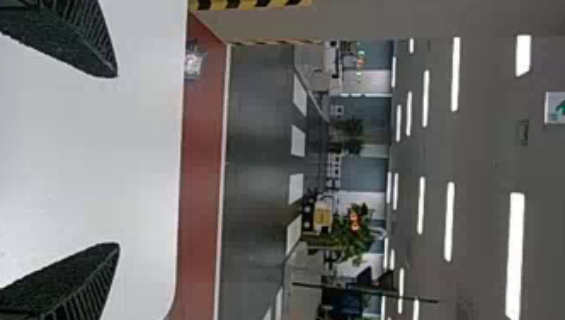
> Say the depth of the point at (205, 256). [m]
2.94
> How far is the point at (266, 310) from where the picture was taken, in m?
5.17
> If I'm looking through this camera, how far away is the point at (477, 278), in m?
4.79
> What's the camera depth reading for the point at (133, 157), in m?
0.45
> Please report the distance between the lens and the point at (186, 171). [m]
2.55
